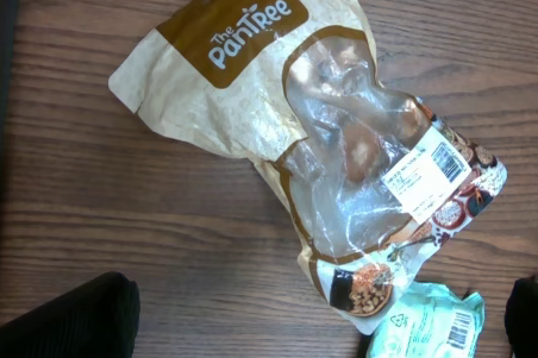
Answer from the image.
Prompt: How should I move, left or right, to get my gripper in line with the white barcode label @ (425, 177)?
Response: Right.

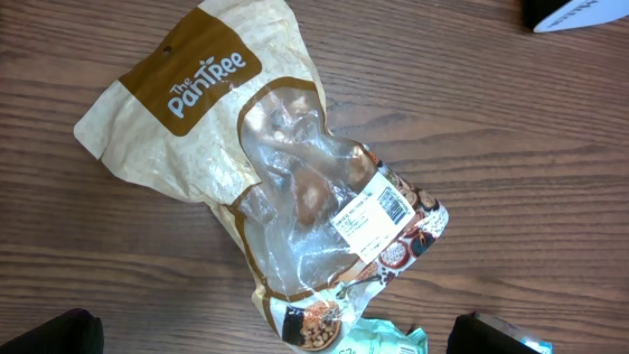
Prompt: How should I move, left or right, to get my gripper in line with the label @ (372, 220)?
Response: Right.

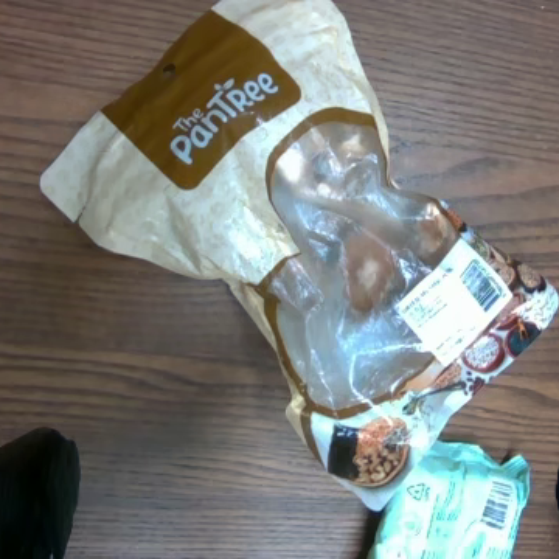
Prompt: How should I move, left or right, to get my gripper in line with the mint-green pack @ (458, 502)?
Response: Right.

